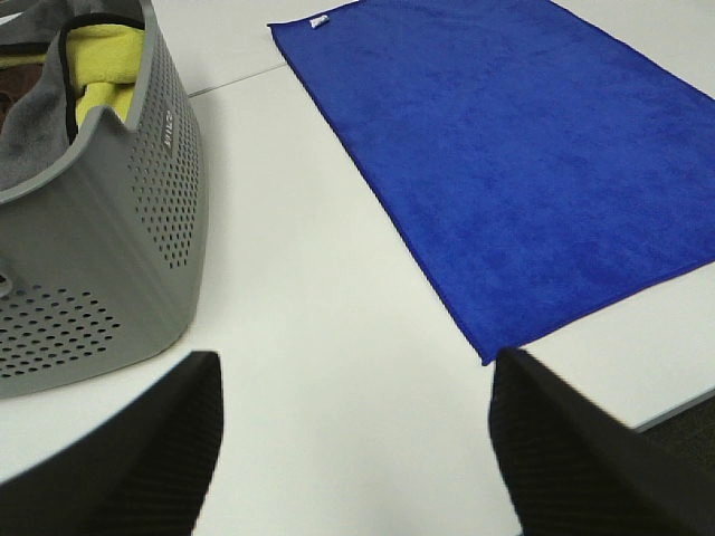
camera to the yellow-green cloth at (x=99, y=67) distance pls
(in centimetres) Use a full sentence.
In this image, the depth of the yellow-green cloth at (x=99, y=67) is roughly 50.2 cm.

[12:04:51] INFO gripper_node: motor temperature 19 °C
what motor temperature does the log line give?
the log line gives a motor temperature of 19 °c.

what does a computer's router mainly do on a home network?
passes data between devices and the internet

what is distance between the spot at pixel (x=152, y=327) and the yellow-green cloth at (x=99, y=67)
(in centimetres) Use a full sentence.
In the real scene, the spot at pixel (x=152, y=327) and the yellow-green cloth at (x=99, y=67) are separated by 25.0 cm, point to point.

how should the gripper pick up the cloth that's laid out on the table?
pinch it gently by a corner or edge and lift slowly so it doesn't bunch up.

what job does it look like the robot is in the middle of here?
folding or sorting laundry

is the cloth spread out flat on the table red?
no, it's blue

